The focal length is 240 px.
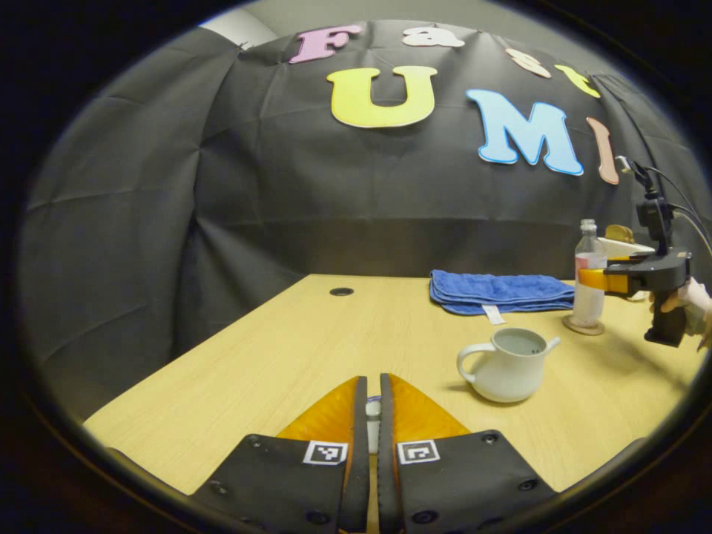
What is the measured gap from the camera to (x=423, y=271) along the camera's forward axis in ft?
2.197

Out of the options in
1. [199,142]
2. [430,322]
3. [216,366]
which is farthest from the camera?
[199,142]

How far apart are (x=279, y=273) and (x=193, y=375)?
54.4 centimetres

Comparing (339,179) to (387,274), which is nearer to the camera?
(339,179)

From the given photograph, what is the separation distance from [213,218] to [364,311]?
25.16 inches

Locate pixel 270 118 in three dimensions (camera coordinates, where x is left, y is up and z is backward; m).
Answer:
(0.285, 0.543, -0.588)

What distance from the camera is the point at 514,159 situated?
516mm

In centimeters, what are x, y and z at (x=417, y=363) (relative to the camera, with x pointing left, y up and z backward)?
(-7.7, -13.9, -27.1)

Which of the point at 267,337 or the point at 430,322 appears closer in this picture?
the point at 267,337

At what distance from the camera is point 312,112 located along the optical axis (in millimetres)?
574

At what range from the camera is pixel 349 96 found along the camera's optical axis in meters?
0.550

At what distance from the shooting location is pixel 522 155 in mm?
504

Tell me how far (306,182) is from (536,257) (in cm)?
74.0

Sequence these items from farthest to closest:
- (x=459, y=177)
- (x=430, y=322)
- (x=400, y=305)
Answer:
(x=459, y=177) → (x=400, y=305) → (x=430, y=322)

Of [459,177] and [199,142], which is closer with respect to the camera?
[459,177]

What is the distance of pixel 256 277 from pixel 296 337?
481 millimetres

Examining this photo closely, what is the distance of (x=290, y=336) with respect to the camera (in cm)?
35.2

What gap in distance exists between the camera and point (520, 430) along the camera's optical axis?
4.89 inches

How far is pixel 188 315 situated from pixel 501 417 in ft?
3.155

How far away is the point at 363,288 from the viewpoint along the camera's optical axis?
609 millimetres

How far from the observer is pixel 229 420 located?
0.161m

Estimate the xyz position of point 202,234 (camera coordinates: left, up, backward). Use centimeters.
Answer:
(55.6, 13.6, -72.6)

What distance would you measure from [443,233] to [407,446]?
63.4cm
